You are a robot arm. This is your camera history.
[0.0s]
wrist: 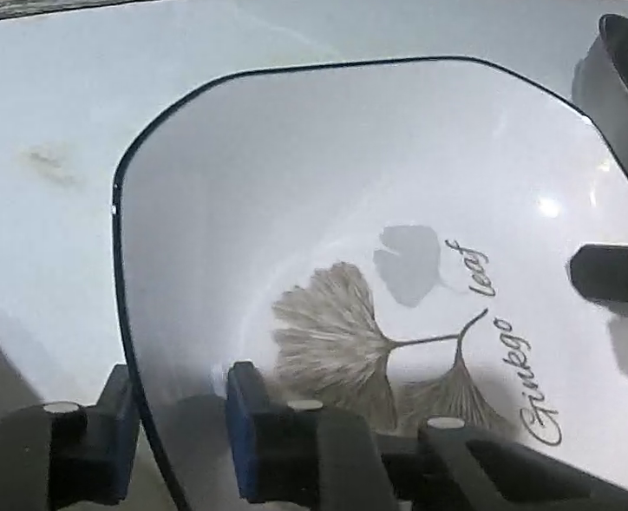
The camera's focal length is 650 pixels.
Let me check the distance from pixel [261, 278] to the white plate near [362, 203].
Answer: 0.045 m
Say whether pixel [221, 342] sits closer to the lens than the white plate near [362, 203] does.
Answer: yes
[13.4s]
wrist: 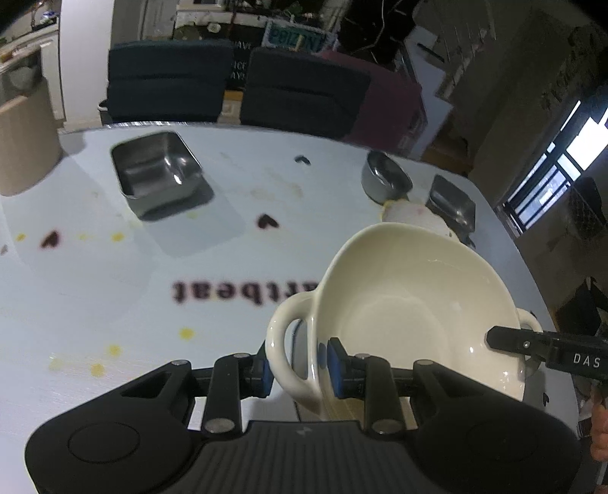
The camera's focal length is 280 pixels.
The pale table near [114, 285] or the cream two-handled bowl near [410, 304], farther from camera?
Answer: the pale table
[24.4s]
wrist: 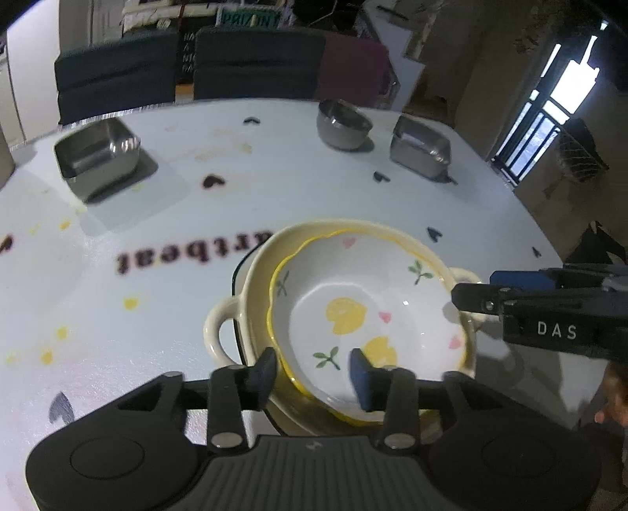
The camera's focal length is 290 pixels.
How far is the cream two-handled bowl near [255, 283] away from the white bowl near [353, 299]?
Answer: 0.085 m
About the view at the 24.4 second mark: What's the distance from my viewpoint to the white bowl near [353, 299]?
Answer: 0.234 m
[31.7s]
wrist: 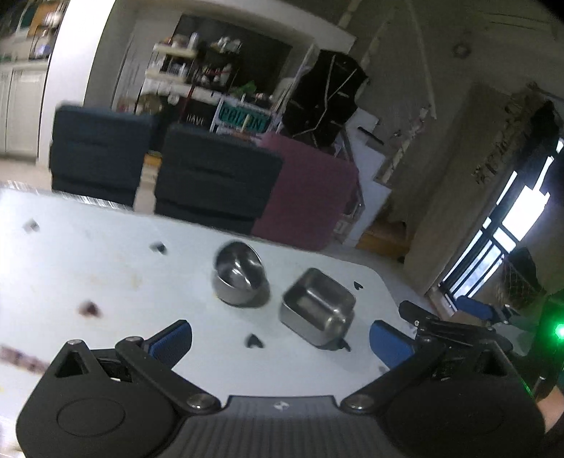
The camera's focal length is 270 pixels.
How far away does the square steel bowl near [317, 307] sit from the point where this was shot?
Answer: 0.476 m
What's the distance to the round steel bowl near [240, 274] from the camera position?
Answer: 0.457 m
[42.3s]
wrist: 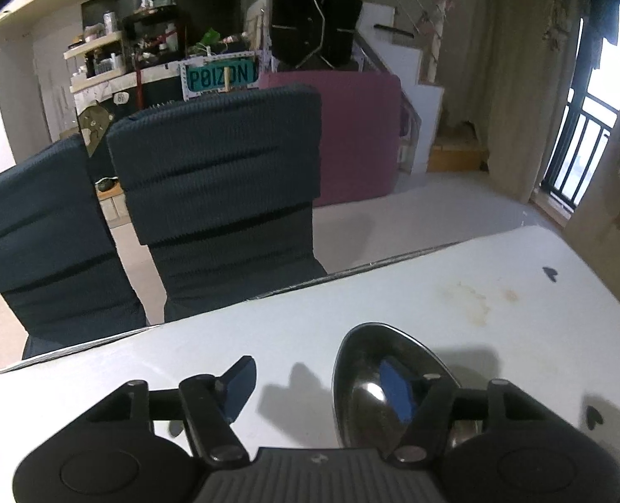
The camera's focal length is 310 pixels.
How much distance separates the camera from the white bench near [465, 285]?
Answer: 0.290 m
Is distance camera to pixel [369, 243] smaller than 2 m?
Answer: yes
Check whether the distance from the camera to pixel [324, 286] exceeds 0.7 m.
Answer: no
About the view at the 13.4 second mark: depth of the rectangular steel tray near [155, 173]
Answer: 0.354 m
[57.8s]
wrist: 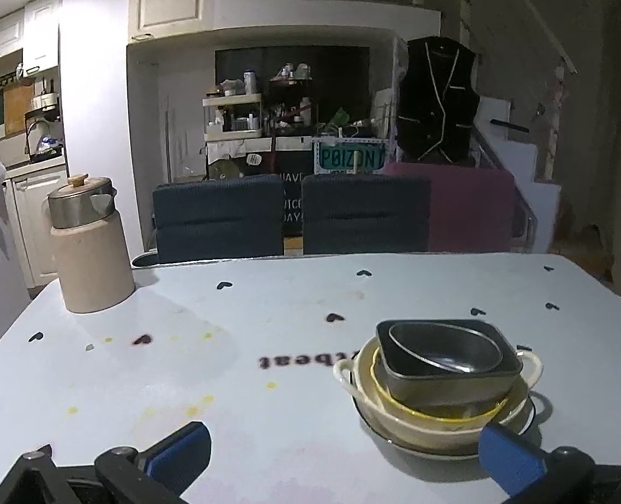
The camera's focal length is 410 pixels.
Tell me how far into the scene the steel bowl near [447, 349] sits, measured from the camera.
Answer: 0.403 m
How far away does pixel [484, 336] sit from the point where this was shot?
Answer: 0.390 m
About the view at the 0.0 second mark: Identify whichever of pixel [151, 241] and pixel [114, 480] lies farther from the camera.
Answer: pixel [151, 241]
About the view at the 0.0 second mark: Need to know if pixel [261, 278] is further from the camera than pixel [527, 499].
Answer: yes
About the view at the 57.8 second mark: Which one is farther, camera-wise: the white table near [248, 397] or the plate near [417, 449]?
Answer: the white table
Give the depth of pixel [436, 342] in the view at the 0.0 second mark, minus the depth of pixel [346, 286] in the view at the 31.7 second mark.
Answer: -0.373 m
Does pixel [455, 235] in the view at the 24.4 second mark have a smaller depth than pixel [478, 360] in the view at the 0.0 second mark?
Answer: no
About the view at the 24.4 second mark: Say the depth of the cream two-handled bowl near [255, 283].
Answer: 0.186 m
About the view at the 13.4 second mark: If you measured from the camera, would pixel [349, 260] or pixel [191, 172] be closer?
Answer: pixel [349, 260]
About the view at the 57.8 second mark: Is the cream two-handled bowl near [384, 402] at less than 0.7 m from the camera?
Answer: yes
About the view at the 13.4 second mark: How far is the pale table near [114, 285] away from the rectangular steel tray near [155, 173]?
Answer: 0.191 m
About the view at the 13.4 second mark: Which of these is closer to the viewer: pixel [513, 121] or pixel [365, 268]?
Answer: pixel [365, 268]
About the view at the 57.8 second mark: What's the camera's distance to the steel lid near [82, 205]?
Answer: 0.609 m
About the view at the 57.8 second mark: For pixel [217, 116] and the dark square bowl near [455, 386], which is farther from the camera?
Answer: pixel [217, 116]
